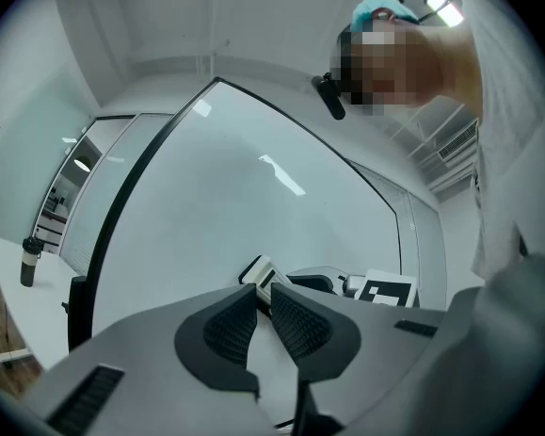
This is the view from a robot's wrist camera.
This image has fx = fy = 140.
From the camera, how far is the spot at [296, 236] in centimetres?
30 cm
Which has the larger depth value, the spot at [370, 262] or the whiteboard at [244, 195]?
The spot at [370, 262]
Which is the more faraway one, the spot at [307, 294] or the eraser at [256, 271]?
The eraser at [256, 271]
I'd like the distance from the camera to the spot at [297, 203]. (in centimetres)
33 cm
Work out whether the spot at [227, 210] or the spot at [269, 161] is the more distant one.
The spot at [269, 161]
Give me the depth of the spot at [298, 214]. (in centimetres)
32 cm
Let me check the distance from the whiteboard at [244, 195] to the eraser at [256, 271]. (in centimetres)
14 cm
